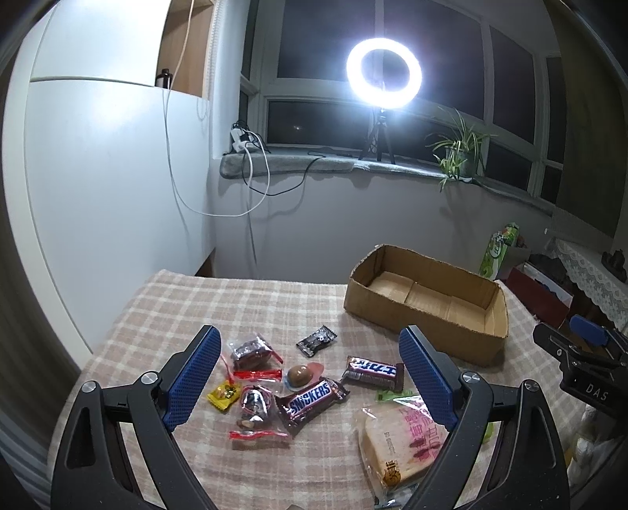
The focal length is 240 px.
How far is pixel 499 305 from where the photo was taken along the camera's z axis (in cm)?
31.9

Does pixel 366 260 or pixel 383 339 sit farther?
pixel 366 260

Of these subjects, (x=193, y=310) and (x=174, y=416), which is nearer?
(x=174, y=416)

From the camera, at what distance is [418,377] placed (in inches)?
3.30

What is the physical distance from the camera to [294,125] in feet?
4.34

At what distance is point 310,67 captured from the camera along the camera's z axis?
43.78 inches

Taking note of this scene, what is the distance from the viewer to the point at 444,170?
651 mm

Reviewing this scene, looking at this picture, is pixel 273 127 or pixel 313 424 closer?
pixel 313 424

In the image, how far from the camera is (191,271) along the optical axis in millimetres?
642

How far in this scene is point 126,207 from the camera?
334 millimetres

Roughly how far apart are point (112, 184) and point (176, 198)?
0.773ft

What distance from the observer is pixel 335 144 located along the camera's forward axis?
138.3 cm

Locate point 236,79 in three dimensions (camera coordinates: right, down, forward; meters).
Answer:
(-0.299, -0.741, 0.749)

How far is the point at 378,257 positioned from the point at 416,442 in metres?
0.35

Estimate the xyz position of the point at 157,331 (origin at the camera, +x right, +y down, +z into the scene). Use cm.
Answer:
(-22.8, 10.5, 29.9)

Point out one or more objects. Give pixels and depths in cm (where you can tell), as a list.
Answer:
- brown egg-shaped sweet [298, 374]: 25.1 cm
- cardboard box [428, 309]
- small black wrapper [316, 341]: 31.0 cm
- yellow sweet [223, 395]: 21.9 cm

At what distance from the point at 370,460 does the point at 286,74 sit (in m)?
1.63

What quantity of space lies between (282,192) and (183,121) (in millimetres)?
384
